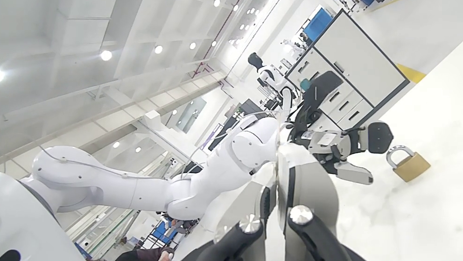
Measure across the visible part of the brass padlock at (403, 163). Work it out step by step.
Physical span ~ 4.0 cm
Opposite edges: (395, 172), (415, 152)
Span in pixels = sqrt((415 - 395)**2 + (172 - 152)**2) = 28 px
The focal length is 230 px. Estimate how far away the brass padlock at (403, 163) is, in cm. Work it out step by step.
Distance from the camera = focal length * physical span / span in pixels = 230 * 4.0 / 28 = 32.9 cm
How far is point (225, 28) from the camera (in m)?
5.326
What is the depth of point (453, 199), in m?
0.267
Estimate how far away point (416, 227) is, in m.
0.285
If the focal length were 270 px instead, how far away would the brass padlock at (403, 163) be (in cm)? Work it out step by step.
Distance from the camera = focal length * physical span / span in pixels = 270 * 4.0 / 28 = 38.6 cm
